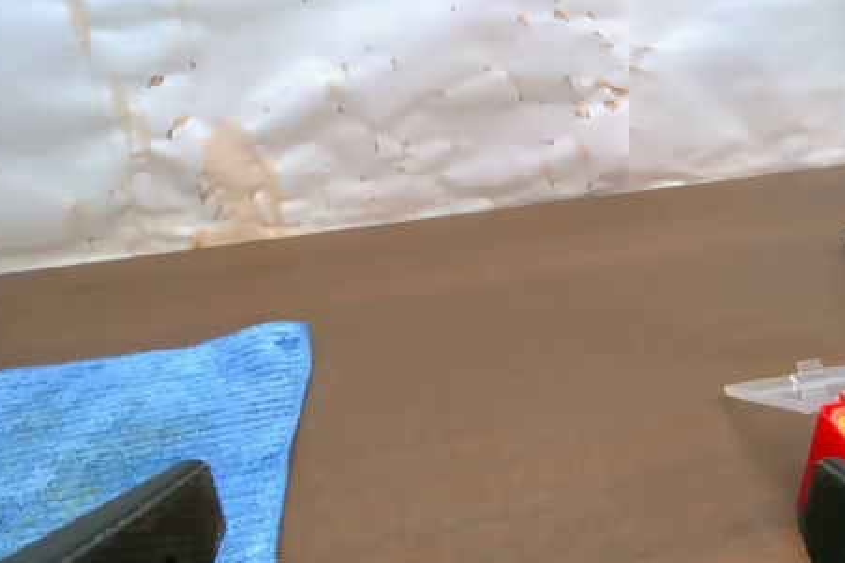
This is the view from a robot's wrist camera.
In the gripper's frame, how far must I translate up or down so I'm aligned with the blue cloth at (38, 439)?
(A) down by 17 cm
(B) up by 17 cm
A

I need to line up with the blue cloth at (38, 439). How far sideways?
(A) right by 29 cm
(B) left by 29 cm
B

